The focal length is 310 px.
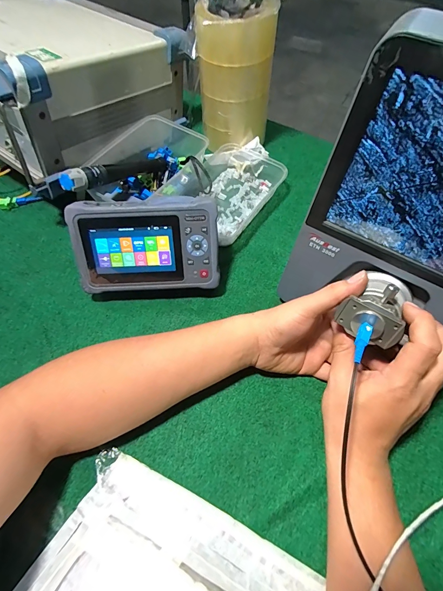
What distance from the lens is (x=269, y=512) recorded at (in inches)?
11.37

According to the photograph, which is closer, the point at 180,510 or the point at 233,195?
the point at 180,510

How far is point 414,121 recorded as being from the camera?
0.727 feet

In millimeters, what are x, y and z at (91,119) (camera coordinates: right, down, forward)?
(-171, -231, 407)

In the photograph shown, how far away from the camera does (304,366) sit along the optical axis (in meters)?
0.344

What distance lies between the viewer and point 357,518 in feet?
0.793

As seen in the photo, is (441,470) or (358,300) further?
(441,470)

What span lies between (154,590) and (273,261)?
0.363m

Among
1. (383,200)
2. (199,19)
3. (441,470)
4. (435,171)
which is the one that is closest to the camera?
(435,171)

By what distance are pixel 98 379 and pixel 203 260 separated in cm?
17.5

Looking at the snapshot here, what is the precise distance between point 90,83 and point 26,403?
1.229ft

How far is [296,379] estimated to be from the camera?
35.2 centimetres

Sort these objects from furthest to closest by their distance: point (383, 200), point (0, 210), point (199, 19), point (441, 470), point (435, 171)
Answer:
point (0, 210) → point (199, 19) → point (441, 470) → point (383, 200) → point (435, 171)

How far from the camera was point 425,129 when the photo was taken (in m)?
0.220

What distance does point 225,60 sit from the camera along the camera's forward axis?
0.412 m

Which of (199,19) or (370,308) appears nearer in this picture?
(370,308)

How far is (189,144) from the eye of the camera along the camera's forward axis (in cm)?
52.4

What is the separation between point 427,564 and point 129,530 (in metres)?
0.268

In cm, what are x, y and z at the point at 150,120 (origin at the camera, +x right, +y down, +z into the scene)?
(-11.0, -27.0, 48.1)

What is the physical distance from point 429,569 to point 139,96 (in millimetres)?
641

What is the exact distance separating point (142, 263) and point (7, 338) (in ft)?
0.626

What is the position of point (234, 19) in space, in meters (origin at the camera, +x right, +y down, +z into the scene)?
(0.016, -0.343, 0.389)

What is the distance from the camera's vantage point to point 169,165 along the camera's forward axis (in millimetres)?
499
